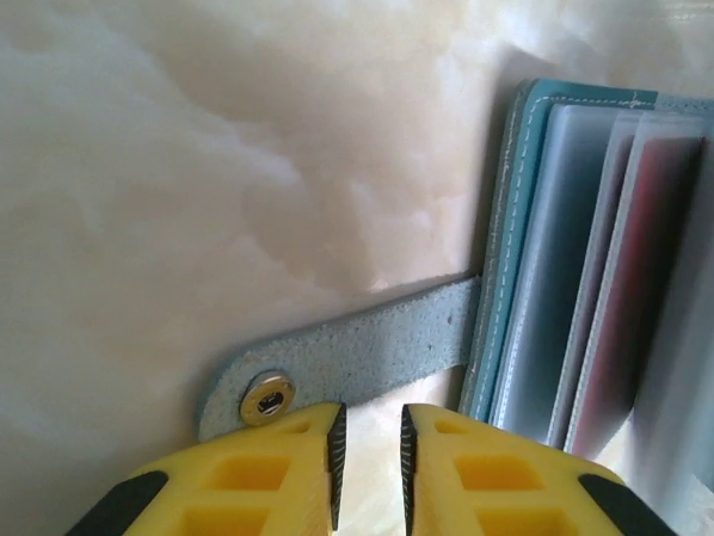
the reddish card at x=651, y=273 left/right from fingers: 7 centimeters right
the metal snap at x=268, y=395 side relative to gripper (left/right): left
camera depth of the metal snap at x=268, y=395: 8 centimeters
the reddish card at x=651, y=273 depth from viewpoint: 11 centimeters
